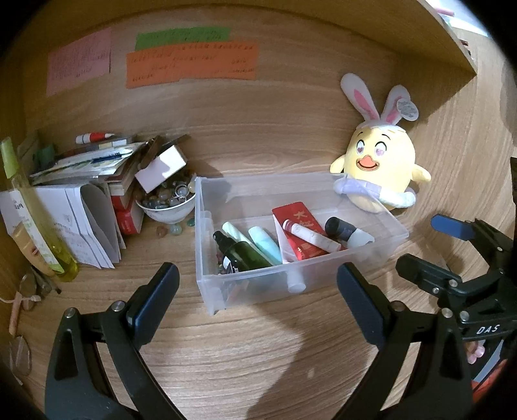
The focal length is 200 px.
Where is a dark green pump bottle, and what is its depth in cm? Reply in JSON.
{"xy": [243, 257], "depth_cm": 20.6}
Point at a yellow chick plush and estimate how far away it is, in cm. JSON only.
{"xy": [379, 156], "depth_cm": 29.0}
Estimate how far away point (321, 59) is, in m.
0.272
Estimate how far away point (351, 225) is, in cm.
24.9
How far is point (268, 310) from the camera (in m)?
0.204
